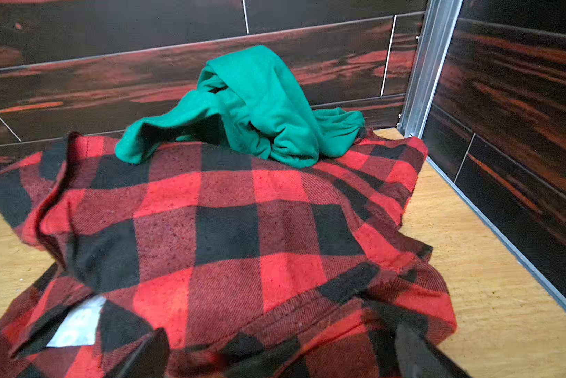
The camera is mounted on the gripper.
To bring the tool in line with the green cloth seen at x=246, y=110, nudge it left.
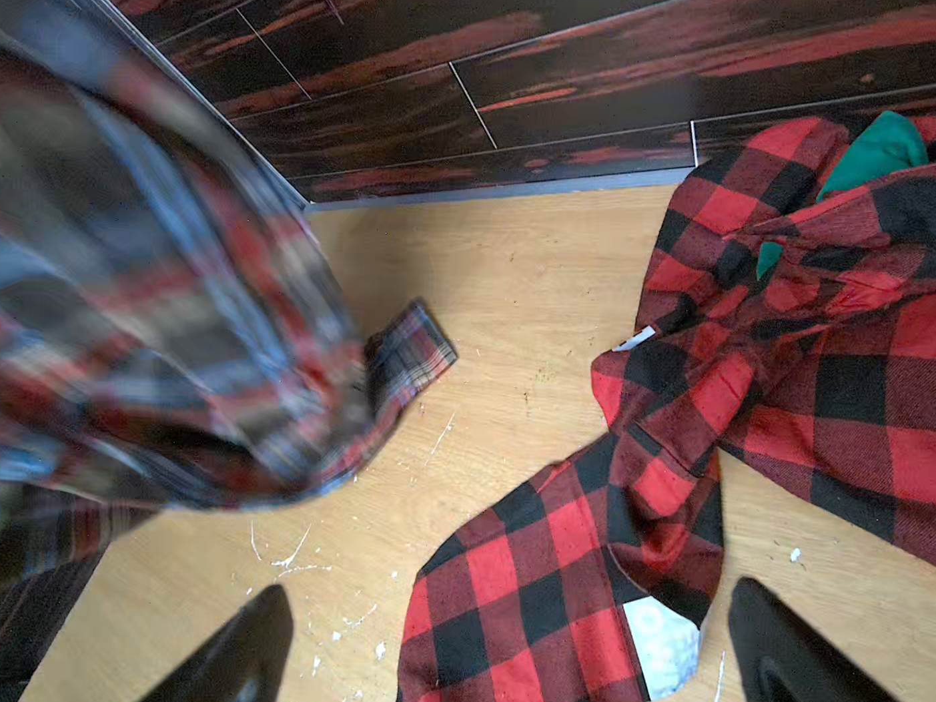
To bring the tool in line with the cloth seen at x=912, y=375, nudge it right.
